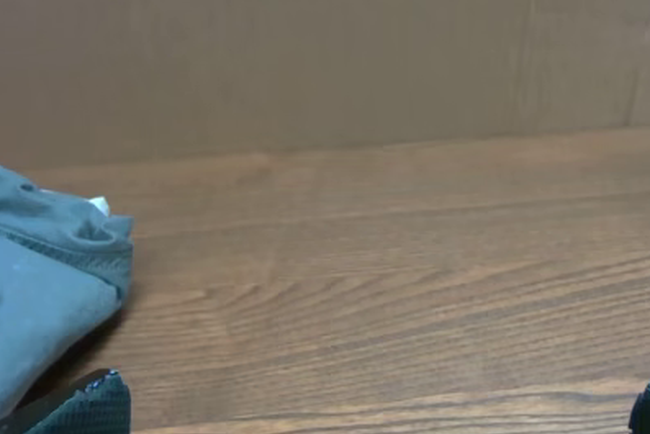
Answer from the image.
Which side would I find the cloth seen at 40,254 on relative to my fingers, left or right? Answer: left
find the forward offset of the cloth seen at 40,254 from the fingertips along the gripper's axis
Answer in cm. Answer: 20.7 cm
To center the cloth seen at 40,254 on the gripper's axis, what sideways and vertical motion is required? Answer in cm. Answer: left by 21.0 cm, then down by 9.3 cm
